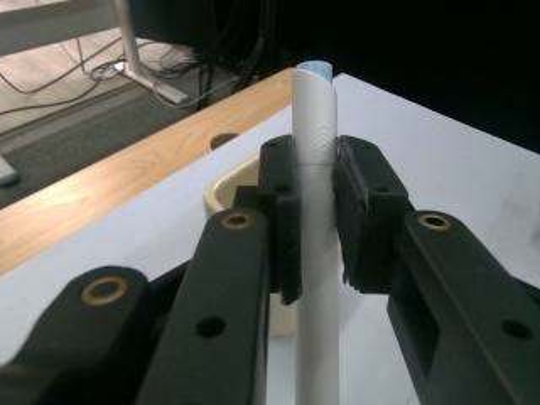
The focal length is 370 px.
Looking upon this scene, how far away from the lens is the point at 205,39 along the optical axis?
1.812m

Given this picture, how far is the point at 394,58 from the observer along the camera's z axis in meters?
1.195

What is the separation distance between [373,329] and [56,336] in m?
0.266

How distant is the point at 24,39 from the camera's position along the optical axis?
1.417 m

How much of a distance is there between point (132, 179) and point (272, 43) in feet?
3.972

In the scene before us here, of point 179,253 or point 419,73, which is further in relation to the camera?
point 419,73

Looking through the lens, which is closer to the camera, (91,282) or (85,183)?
(91,282)

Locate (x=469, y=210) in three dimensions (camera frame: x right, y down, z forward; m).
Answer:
(0.217, 0.008, 0.385)

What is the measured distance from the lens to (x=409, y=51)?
114.9 centimetres

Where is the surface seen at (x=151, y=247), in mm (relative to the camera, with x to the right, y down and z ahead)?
(-105, 40, 331)

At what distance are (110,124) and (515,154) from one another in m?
1.510

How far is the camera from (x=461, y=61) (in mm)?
1060

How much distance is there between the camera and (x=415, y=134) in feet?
1.589

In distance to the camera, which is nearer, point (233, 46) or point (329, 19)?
point (329, 19)

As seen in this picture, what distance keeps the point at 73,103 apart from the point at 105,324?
1.872 metres

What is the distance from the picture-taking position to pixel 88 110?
5.364 feet

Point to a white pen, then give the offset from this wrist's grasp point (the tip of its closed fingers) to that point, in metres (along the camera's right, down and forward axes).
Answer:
(316, 210), offset (0.002, 0.007, -0.010)

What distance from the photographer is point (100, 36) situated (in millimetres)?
2155
